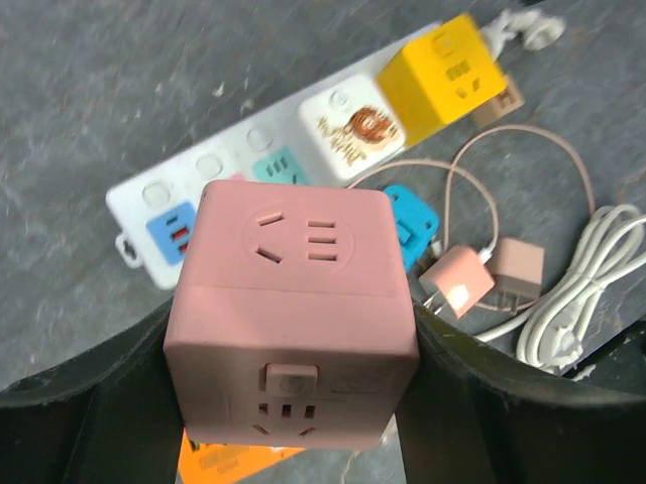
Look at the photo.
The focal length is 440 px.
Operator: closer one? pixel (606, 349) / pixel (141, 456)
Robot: pixel (141, 456)
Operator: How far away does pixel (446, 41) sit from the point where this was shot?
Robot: approximately 292 millimetres
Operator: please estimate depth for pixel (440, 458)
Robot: approximately 93 millimetres
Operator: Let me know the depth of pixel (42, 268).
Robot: approximately 296 millimetres
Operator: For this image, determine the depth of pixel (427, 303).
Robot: approximately 355 millimetres
